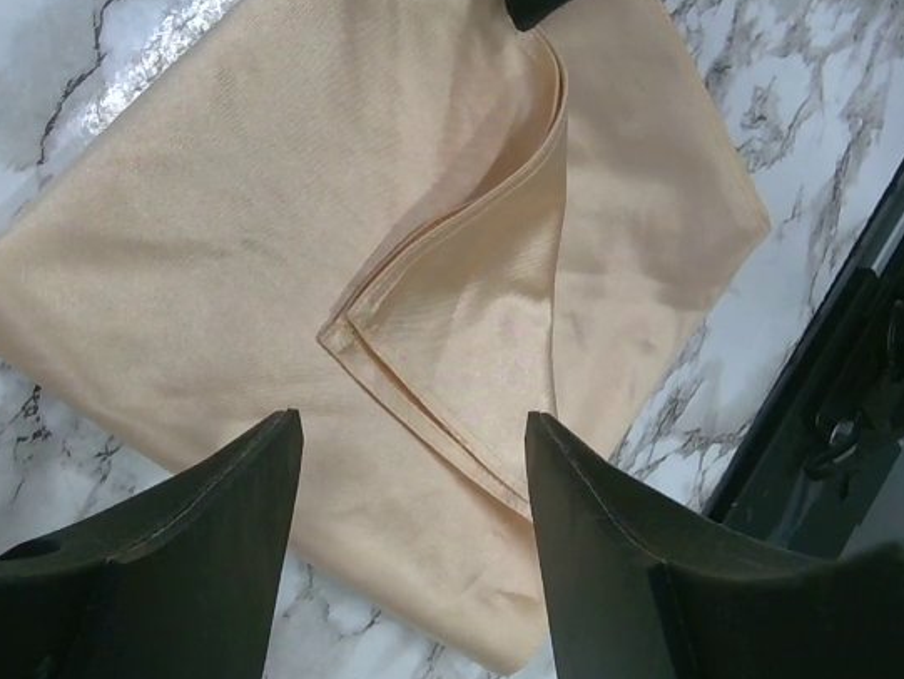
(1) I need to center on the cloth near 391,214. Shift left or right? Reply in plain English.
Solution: It's left for the cloth near 391,214.
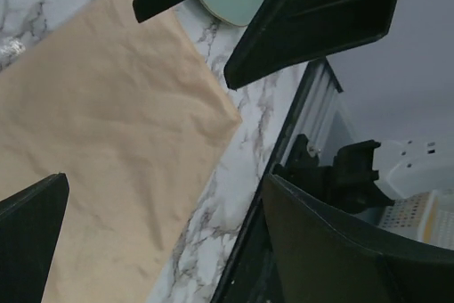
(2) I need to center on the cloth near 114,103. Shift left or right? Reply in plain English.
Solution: It's left for the cloth near 114,103.
